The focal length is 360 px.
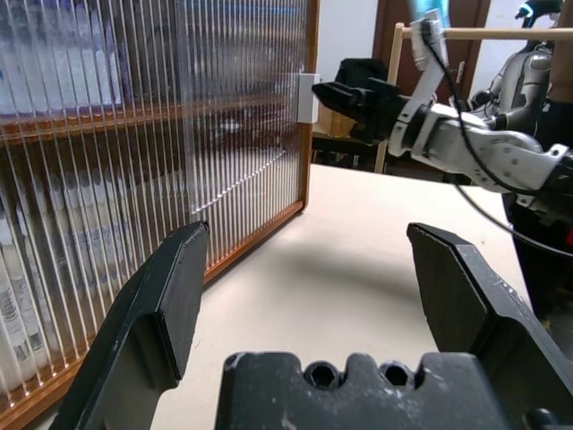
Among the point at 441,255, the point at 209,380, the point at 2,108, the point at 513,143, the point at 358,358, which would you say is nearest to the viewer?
the point at 358,358

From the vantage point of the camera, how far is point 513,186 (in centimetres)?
31.2

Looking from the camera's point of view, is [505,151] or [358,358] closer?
[358,358]

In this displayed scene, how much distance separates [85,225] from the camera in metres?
0.215

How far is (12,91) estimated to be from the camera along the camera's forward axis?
16.9cm

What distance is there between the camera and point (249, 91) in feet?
1.132

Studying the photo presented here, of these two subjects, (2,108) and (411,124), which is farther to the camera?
(411,124)

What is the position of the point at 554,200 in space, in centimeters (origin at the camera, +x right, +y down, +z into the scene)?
(23.2, -1.3, 29.9)

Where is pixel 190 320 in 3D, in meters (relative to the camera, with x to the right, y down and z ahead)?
(-0.024, 0.026, 0.088)

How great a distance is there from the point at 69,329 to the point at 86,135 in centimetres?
12.0

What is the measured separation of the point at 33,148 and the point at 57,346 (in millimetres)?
120

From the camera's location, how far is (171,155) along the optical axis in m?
0.269

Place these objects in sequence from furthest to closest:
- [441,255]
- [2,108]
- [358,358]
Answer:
[2,108] → [441,255] → [358,358]

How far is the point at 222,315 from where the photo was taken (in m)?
0.286

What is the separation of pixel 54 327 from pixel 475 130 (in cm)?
36.5

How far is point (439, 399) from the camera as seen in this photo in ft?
0.178

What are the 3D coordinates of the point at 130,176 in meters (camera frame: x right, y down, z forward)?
(-0.106, -0.026, 0.239)

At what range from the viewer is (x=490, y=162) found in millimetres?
318

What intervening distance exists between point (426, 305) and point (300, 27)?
1.303 feet

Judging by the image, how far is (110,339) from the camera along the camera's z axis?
0.212 feet

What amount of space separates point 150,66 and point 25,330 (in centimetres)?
18.1

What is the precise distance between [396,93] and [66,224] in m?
0.320

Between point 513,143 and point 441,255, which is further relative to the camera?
point 513,143
